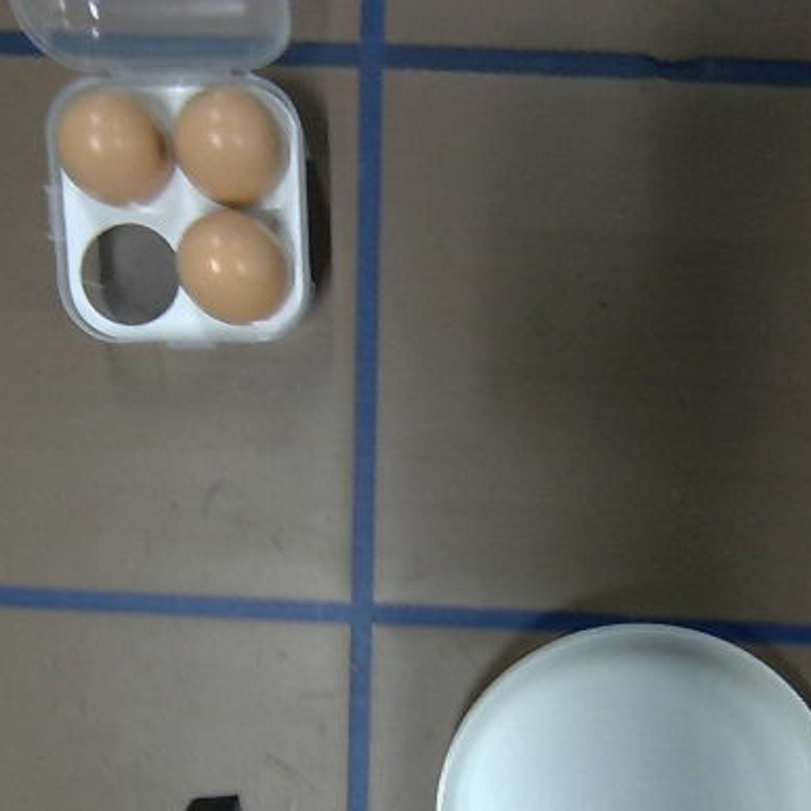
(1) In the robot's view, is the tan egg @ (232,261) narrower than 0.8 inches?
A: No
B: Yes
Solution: A
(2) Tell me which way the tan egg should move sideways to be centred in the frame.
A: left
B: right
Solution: B
